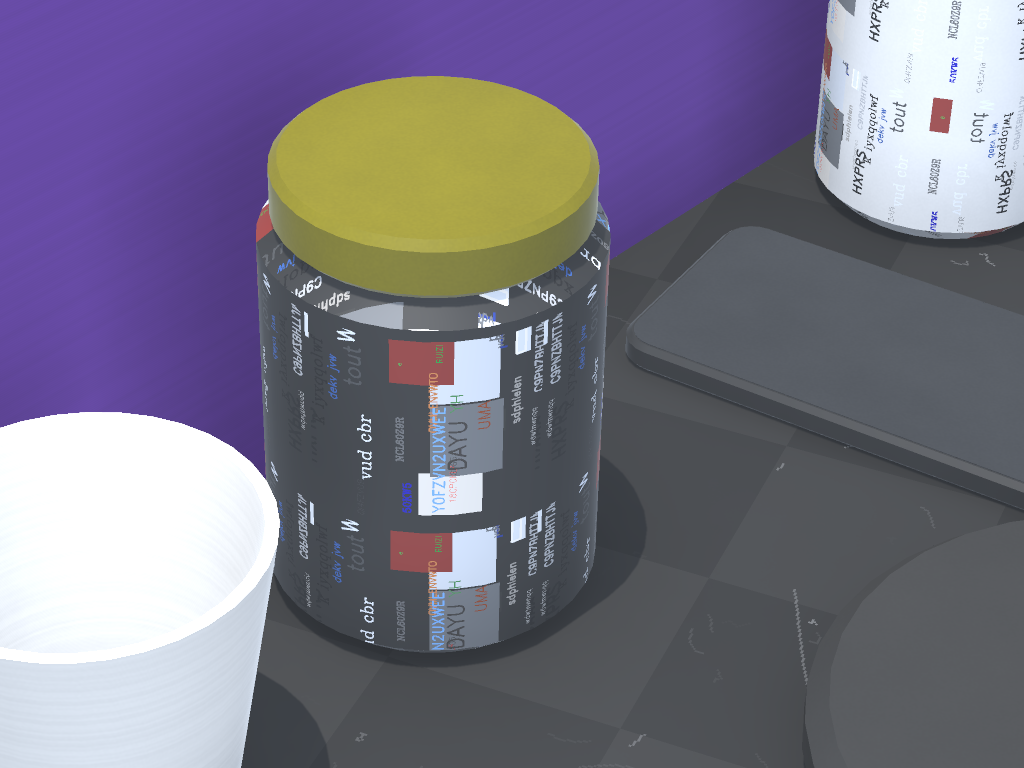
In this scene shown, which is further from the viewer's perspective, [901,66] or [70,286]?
[901,66]

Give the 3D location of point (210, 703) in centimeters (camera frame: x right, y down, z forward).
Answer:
(-6.1, 6.5, 55.2)

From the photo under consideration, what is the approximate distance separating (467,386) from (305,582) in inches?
3.04

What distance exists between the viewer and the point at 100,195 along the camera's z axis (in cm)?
60.6

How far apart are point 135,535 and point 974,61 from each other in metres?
0.289

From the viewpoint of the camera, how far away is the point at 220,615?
1.757 feet

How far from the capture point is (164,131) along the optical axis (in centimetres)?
61.4

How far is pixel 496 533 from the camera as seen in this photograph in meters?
0.619

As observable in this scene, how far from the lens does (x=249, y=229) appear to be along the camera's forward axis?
65.1 cm

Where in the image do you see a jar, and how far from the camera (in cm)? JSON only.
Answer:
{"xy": [433, 360], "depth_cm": 58.7}

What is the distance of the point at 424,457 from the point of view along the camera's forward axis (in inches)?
23.72

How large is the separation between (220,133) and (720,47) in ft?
0.665

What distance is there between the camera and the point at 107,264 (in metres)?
0.617

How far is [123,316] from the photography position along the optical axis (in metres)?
0.629

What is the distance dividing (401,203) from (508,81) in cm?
13.0

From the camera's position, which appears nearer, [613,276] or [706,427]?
[706,427]

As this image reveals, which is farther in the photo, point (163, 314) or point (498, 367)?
point (163, 314)

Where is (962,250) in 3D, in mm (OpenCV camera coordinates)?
(131, -39, 790)
